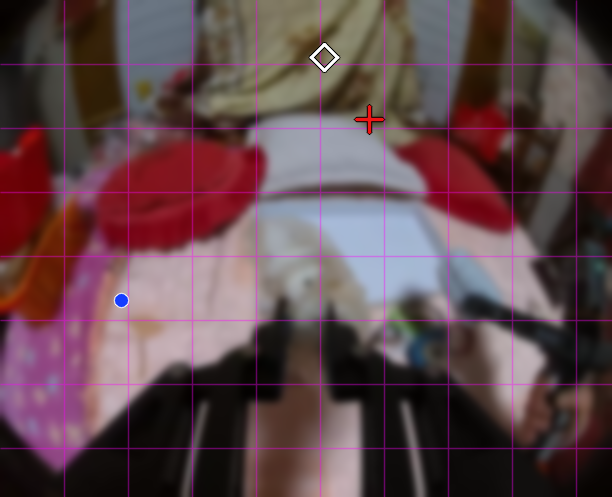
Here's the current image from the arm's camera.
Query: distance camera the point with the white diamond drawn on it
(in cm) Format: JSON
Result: {"estimate_cm": 66.5}
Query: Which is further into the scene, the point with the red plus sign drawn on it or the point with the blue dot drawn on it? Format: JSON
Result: {"estimate": "point with the red plus sign drawn on it"}
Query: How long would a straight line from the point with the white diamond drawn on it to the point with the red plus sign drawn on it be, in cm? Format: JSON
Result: {"estimate_cm": 34.5}
